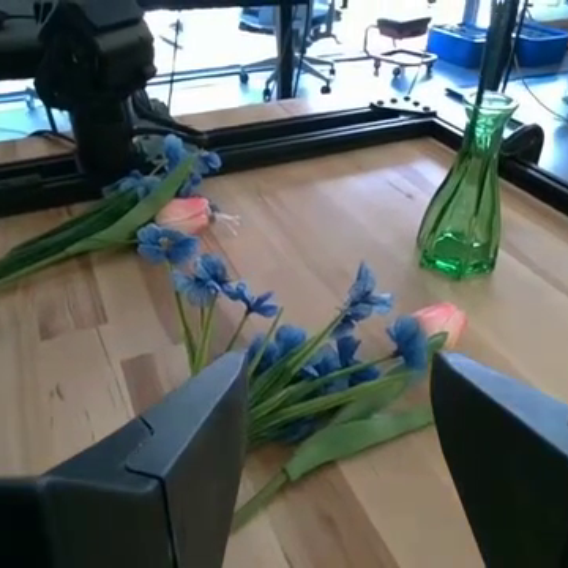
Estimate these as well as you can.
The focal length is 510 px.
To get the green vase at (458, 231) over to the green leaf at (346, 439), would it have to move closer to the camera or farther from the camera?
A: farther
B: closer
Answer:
B
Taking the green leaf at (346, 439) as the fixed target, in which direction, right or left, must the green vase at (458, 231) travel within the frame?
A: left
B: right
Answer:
A
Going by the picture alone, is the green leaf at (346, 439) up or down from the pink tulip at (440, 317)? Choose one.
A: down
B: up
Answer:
A
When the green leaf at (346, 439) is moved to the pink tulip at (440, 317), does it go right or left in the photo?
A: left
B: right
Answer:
B
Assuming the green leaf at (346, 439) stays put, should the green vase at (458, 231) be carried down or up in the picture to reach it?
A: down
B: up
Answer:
A
